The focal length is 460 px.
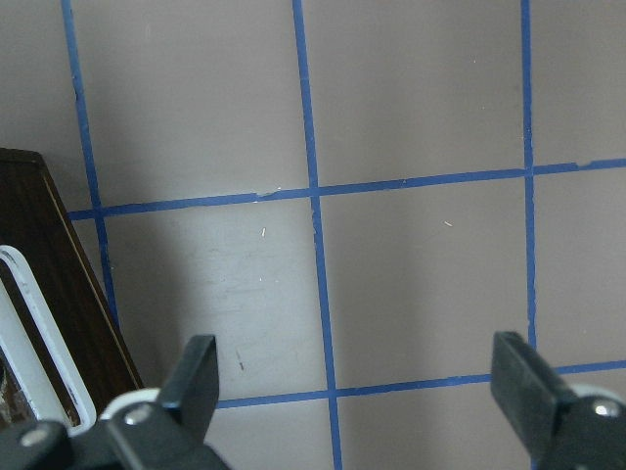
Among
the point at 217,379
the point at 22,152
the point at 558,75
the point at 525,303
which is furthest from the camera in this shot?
the point at 525,303

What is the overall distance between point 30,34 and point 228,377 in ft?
1.386

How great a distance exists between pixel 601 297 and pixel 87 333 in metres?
0.561

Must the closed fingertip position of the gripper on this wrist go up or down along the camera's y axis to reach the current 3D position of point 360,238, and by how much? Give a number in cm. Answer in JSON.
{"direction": "up", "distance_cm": 3.3}

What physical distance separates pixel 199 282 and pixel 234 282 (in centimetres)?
3.9

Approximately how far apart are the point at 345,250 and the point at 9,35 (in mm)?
416

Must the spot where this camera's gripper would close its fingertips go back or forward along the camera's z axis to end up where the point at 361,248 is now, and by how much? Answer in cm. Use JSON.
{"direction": "forward", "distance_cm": 35.3}

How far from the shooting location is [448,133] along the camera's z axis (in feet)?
1.627

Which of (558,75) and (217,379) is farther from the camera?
(558,75)

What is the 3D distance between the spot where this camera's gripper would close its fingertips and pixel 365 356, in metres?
0.388

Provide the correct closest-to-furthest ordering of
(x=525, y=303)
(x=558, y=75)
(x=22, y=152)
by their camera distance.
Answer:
(x=22, y=152)
(x=558, y=75)
(x=525, y=303)

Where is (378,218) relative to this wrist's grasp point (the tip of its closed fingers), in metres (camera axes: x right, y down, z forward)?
(0.052, -0.055, 0.348)

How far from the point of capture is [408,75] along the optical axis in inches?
19.14

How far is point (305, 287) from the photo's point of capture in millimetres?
517

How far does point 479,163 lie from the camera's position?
1.646 feet

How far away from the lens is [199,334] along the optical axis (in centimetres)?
52.0

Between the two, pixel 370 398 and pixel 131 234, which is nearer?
pixel 131 234

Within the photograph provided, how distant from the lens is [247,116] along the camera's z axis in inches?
19.20

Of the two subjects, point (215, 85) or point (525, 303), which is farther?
point (525, 303)

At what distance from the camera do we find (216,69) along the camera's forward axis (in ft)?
1.574

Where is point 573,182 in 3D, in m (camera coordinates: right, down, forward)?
(0.281, -0.056, 0.508)

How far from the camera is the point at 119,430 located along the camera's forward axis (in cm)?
9.4

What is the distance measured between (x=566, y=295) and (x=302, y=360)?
1.029ft

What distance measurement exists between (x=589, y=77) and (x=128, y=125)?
0.496m

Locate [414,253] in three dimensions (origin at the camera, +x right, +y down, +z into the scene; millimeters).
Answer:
(105, 22, 514)

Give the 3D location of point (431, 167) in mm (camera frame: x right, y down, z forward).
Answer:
(121, -71, 501)

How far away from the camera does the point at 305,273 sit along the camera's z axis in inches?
20.25
